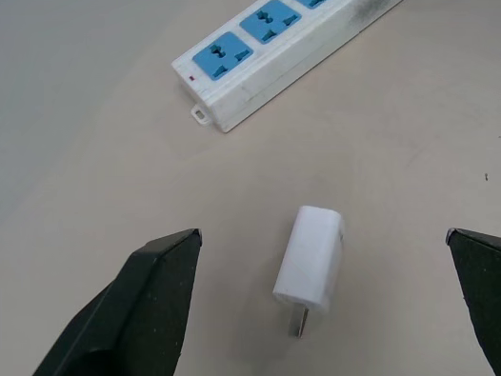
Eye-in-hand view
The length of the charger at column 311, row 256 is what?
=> Approximately 6.6 cm
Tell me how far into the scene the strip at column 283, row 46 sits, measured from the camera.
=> Approximately 24.3 cm
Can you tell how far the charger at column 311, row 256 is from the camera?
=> Approximately 17.0 cm
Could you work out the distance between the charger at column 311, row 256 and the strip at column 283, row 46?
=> Approximately 14.9 cm
